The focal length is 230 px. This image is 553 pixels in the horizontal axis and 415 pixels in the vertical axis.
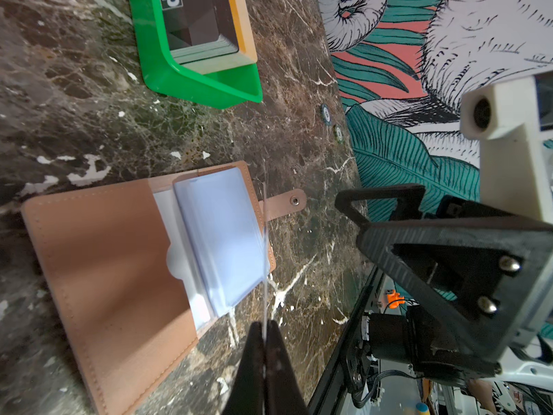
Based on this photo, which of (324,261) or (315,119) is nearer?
(324,261)

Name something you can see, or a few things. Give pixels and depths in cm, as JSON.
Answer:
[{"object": "green tray", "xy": [196, 86], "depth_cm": 15.5}]

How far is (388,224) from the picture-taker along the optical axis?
0.13m

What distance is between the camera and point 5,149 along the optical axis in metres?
0.10

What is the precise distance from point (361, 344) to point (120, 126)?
0.41m

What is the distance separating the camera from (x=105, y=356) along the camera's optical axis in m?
0.11

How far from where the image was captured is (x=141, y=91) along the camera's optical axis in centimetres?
15.3

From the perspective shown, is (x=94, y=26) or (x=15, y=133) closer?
(x=15, y=133)

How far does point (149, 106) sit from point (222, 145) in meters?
0.07

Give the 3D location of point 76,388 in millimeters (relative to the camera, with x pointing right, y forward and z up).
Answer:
(-93, 105, -79)

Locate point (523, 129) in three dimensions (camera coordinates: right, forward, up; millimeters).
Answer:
(140, 140, 42)

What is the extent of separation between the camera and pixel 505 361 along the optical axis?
295 mm

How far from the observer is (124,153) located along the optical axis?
0.14m

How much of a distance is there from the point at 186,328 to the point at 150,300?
0.03 meters

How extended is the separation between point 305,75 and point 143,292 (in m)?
0.40

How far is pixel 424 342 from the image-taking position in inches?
13.03

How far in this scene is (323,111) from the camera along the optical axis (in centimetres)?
44.0

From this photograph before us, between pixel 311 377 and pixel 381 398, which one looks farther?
pixel 381 398
